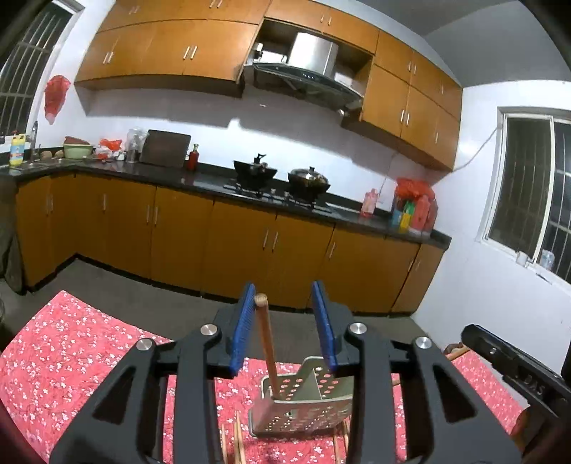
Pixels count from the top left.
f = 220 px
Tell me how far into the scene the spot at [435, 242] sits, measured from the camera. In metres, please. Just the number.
1.58
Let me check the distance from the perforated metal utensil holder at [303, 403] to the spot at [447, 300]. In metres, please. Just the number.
1.93
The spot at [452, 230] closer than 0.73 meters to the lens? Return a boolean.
False
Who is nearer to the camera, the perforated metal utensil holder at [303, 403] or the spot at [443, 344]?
perforated metal utensil holder at [303, 403]
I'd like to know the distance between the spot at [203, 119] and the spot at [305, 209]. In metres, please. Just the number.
1.15
